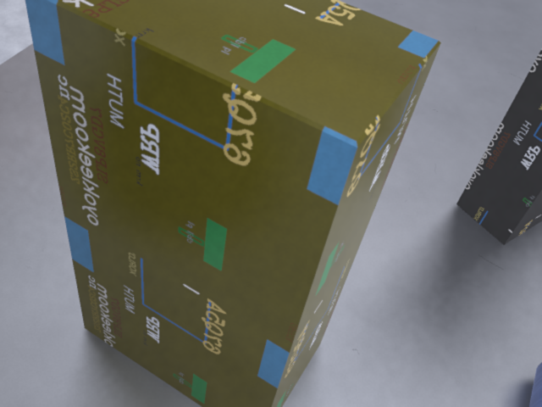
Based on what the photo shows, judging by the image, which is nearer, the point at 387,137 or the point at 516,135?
the point at 387,137

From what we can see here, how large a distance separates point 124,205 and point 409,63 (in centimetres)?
9.7

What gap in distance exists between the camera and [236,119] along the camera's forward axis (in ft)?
0.428

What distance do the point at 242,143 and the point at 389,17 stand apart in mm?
439

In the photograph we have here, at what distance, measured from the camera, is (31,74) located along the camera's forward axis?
1.271ft

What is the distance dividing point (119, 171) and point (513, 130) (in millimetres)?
226

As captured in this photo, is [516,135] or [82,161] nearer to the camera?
[82,161]

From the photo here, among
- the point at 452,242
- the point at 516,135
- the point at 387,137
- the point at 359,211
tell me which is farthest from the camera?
the point at 452,242

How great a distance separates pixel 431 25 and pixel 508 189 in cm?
26.2

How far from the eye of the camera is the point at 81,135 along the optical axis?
0.550 ft

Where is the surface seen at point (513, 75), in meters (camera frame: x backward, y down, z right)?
(-0.482, -0.110, 0.210)

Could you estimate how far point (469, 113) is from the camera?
0.432m

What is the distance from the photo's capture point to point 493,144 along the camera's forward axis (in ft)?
1.043

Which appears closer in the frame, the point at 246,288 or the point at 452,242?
the point at 246,288

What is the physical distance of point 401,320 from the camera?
11.37 inches

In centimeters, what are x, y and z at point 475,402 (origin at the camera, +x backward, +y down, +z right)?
(-26.2, 9.3, 9.6)

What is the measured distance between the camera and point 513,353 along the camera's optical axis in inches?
11.20

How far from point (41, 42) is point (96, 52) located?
0.069 feet

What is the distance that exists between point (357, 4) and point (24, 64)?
30.7 centimetres

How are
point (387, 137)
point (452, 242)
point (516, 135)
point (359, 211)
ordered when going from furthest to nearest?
point (452, 242) > point (516, 135) > point (359, 211) > point (387, 137)

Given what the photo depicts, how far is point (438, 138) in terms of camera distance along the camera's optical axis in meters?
0.403

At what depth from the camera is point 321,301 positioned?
0.625 feet

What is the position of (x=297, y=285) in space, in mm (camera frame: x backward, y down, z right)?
(-156, 23, 7)
